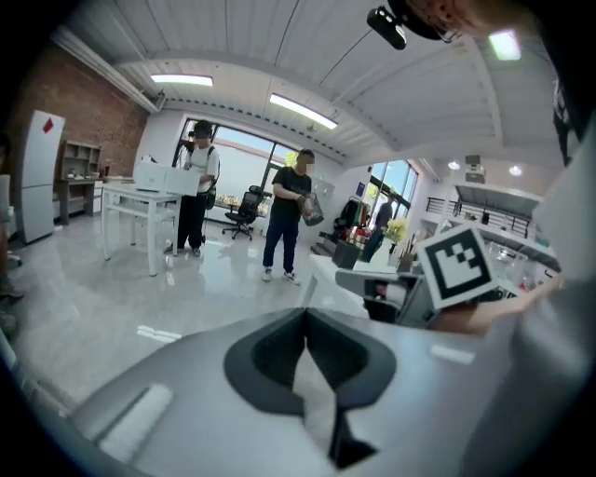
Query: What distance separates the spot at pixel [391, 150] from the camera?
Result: 7.5ft
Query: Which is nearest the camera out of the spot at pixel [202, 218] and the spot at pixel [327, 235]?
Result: The spot at pixel [202, 218]
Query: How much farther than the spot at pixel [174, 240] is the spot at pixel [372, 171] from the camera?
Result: 9.8ft
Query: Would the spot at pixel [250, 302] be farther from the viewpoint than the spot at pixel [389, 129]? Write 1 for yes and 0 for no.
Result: 0
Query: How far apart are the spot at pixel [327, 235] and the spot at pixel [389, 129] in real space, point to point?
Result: 10.5ft
